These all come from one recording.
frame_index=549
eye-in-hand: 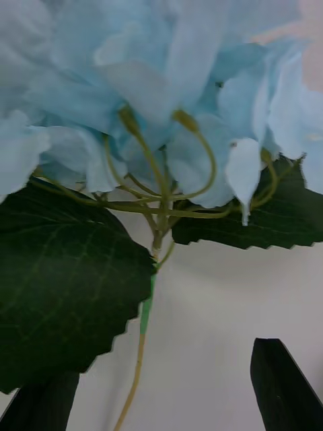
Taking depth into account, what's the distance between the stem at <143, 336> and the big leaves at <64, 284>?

The real-world distance between the stem at <143, 336> and the big leaves at <64, 284> is approximately 4.7 inches.

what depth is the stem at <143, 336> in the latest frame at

The stem at <143, 336> in the latest frame is at a depth of 6.9 inches.

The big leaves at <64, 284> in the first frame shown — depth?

The scene depth at the big leaves at <64, 284> in the first frame shown is 2.9 inches.

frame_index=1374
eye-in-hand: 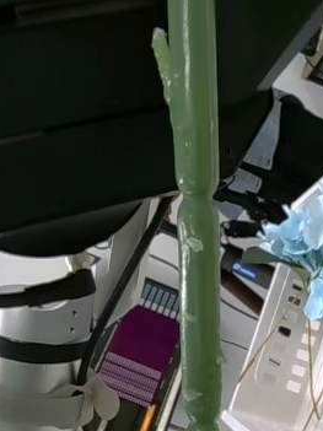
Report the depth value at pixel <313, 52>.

The range from the camera to pixel <313, 52> is 92.3 inches.

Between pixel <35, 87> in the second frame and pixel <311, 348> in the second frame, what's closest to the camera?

Between pixel <35, 87> in the second frame and pixel <311, 348> in the second frame, the one more in the foreground is pixel <35, 87> in the second frame.

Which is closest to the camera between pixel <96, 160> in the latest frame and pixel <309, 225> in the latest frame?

For pixel <96, 160> in the latest frame versus pixel <309, 225> in the latest frame, closer to the camera is pixel <96, 160> in the latest frame.

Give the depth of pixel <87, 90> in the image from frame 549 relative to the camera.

The depth of pixel <87, 90> in the image from frame 549 is 2.8 inches.

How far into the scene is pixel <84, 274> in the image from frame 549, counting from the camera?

The range from the camera to pixel <84, 274> in the image from frame 549 is 3.0 inches.

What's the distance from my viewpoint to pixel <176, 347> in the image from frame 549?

By my estimate, pixel <176, 347> in the image from frame 549 is 7.1 inches from the camera.

